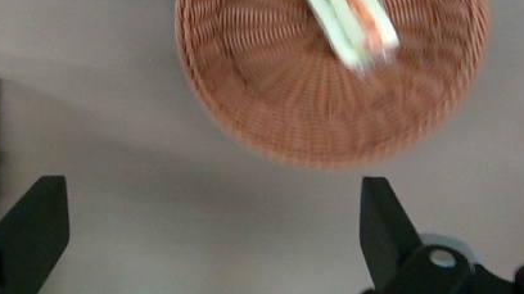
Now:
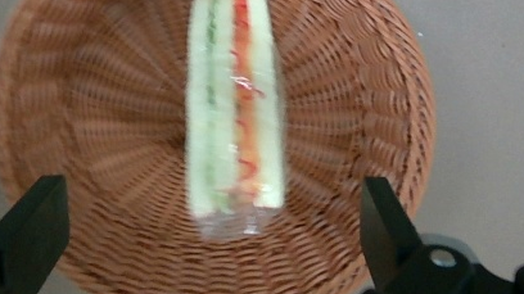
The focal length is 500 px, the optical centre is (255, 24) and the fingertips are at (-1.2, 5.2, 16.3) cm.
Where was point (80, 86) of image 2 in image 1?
[231, 38]
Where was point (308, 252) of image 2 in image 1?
[428, 85]
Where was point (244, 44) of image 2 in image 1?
out of view
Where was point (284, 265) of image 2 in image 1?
[415, 101]
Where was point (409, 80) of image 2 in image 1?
out of view
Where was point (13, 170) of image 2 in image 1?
[217, 105]
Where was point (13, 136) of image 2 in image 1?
[208, 85]
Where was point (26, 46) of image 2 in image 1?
[192, 24]
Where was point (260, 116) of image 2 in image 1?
out of view
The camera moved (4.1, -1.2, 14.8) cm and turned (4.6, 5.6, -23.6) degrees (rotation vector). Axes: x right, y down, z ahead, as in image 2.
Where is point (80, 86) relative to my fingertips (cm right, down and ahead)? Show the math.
In image 1: (231, 38)
Lens distortion: small
Without the rotation = (231, 38) rotated by (-4.6, -5.6, 23.6) degrees = (171, 57)
Parallax in x = 171 − 80 = 91 px
Pixels from centre = 171 − 255 = -84 px
Depth = (focal length × move right − pixels from centre × move ahead) ÷ parallax = (500 × 4.1 − (-84) × 14.8) ÷ 91 = (2050 − (-1243.2)) ÷ 91 = 3293.2 ÷ 91 = 36.2 cm
Right of the camera = (x − centre x) × depth ÷ focal length = (80 − 255) × 36.2 ÷ 500 = -12.7 cm
Down from the camera = (y − centre y) × depth ÷ focal length = (86 − 24) × 36.2 ÷ 500 = 4.5 cm
From the fingertips = (right, down, depth) − fingertips = (-12.7, 4.5, 36.2) − (-1.2, 5.2, 16.3) = (-11.5, -0.7, 19.9) cm
Between the fingers? no
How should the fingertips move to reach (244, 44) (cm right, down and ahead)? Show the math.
In image 1: out of view, so can't triangulate
Depth by eye ≈ 29.4 cm
Right of the camera = (x − centre x) × depth ÷ focal length = (244 − 255) × 29.4 ÷ 500 = -0.6 cm
Down from the camera = (y − centre y) × depth ÷ focal length = (44 − 24) × 29.4 ÷ 500 = 1.2 cm
From the fingertips = (right, down, depth) − fingertips = (-0.6, 1.2, 29.4) − (-1.2, 5.2, 16.3) = (0.6, -4.0, 13.1) cm
Between the fingers? no
